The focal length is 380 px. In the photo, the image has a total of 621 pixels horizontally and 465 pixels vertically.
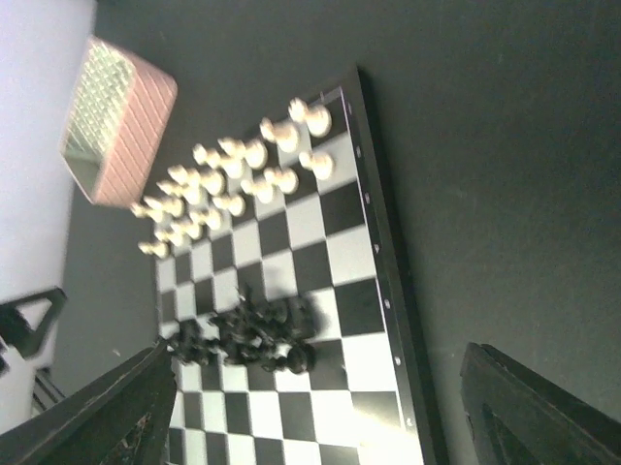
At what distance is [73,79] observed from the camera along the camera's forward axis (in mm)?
712

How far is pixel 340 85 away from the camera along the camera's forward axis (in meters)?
0.26

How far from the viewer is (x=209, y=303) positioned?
331 millimetres

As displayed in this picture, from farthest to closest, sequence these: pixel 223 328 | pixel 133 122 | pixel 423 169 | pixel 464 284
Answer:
pixel 133 122, pixel 223 328, pixel 423 169, pixel 464 284

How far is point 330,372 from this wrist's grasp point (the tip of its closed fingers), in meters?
0.15

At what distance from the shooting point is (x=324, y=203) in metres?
0.26

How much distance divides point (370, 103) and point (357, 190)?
6.5 cm

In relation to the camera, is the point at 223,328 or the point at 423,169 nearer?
the point at 423,169

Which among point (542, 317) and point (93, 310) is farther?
point (93, 310)

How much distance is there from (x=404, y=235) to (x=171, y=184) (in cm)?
22.4

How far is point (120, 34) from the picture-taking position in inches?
22.98

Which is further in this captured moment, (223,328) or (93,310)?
(93,310)

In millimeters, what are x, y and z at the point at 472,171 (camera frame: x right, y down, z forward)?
(92, -34, 209)

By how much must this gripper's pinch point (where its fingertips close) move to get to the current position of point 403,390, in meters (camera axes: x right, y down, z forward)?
(0.050, 0.053, 0.112)

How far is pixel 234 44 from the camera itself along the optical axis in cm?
37.4

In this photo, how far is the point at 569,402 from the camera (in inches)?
2.44

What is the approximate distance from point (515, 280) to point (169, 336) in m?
0.31

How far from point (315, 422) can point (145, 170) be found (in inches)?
14.16

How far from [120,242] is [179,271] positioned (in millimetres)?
184

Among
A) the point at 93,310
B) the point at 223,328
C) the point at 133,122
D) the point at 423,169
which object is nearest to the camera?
the point at 423,169

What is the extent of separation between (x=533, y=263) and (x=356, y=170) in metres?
0.11

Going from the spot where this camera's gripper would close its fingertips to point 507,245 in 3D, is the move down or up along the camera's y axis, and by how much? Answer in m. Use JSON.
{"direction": "up", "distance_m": 0.027}

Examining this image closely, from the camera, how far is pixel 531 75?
0.638ft

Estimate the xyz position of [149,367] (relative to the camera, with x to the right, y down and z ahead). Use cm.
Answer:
(-3.4, 2.9, 8.1)

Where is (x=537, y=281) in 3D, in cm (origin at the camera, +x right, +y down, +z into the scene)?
(11.3, 2.3, 18.4)

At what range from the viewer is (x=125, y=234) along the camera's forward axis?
0.49 m

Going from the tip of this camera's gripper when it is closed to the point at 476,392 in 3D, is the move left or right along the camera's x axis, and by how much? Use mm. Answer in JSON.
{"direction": "right", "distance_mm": 36}
